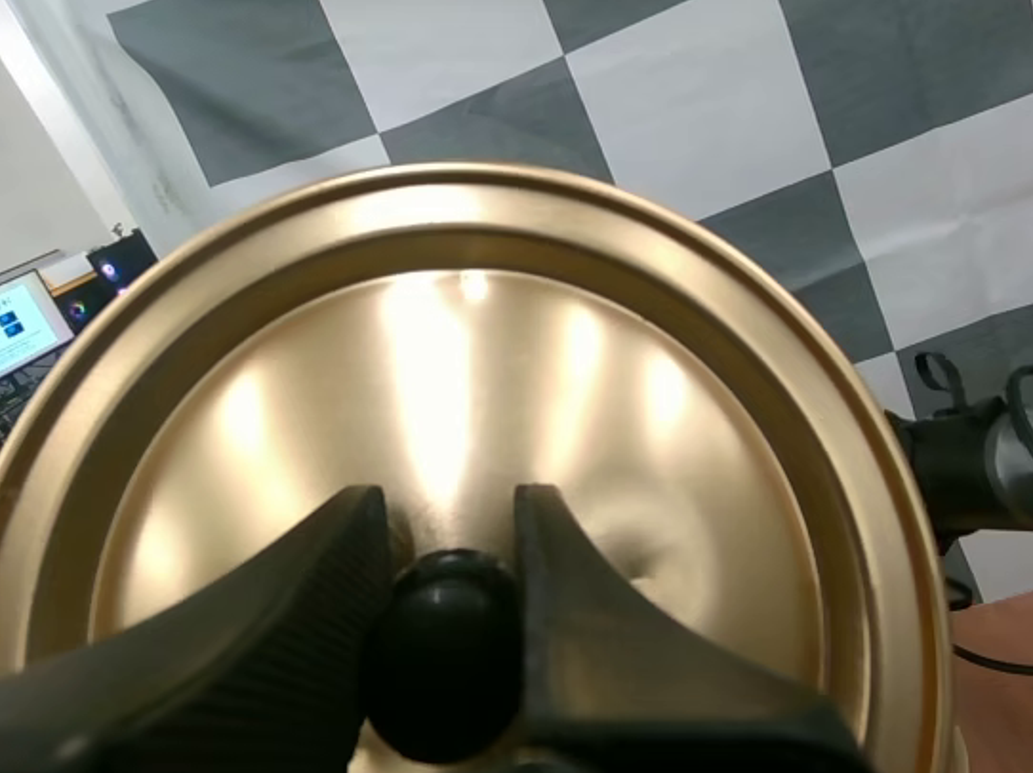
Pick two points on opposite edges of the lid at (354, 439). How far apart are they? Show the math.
Physical span ≈ 16.2 cm
Edges: (31, 406), (915, 497)
Span in the image = sqrt((915 - 31)^2 + (497 - 406)^2) = 889 px
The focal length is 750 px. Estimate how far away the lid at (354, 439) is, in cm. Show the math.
Distance from the camera = focal length * physical span / span in the image = 750 * 16.2 / 889 = 13.7 cm
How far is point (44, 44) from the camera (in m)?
0.557
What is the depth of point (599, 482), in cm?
14.4
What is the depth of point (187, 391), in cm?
14.6
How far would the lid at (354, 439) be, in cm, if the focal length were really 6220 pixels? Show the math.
Distance from the camera = focal length * physical span / span in the image = 6220 * 16.2 / 889 = 113.3 cm
